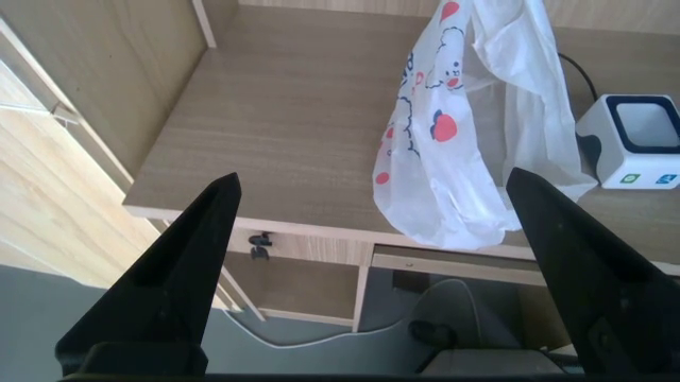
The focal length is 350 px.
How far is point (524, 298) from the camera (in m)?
1.05
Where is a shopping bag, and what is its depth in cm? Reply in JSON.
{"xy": [468, 138], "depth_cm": 32.2}
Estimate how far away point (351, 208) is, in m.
0.43
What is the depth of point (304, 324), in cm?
105.4
